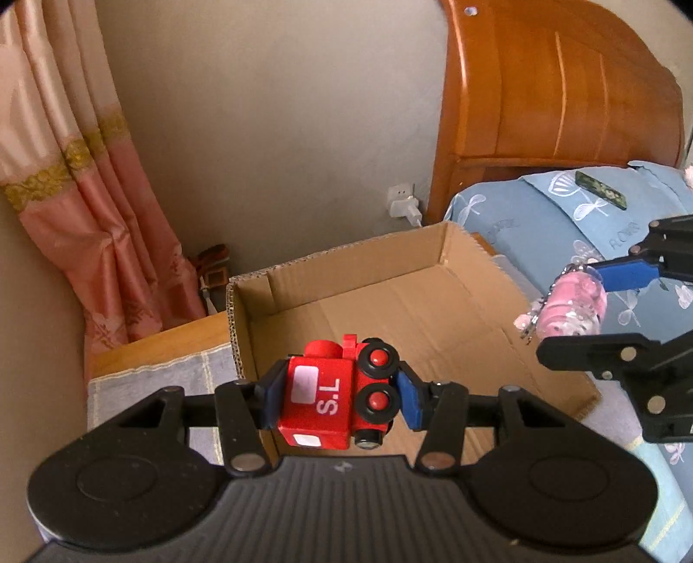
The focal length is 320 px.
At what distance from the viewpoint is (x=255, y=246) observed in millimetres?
911

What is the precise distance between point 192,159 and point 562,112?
995mm

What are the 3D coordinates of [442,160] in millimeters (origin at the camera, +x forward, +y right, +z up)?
(745, 249, 329)

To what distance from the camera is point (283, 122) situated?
2.259ft

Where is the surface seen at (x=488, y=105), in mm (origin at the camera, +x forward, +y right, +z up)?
(592, 330, 423)

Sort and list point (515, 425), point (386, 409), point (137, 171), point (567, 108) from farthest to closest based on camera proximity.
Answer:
point (567, 108) > point (137, 171) > point (386, 409) > point (515, 425)

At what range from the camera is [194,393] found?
28.0 centimetres

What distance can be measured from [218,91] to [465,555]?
0.790 metres

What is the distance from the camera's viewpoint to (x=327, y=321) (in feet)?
1.081

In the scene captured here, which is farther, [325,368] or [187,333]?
[187,333]

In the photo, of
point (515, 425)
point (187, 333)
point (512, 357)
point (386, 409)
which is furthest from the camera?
point (187, 333)

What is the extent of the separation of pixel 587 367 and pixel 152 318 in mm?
633

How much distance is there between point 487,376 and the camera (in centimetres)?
27.5

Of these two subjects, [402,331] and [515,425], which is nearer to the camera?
[515,425]

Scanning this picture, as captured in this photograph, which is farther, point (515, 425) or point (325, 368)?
point (325, 368)

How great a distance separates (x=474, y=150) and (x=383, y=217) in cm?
38.3

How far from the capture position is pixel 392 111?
74.4cm

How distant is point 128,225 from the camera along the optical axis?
0.477 metres

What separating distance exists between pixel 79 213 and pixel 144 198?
164 mm

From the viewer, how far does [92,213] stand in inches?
15.10

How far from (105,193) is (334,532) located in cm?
53.0

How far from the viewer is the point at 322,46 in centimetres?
57.7

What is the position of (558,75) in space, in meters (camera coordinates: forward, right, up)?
(0.581, 0.585, 0.585)
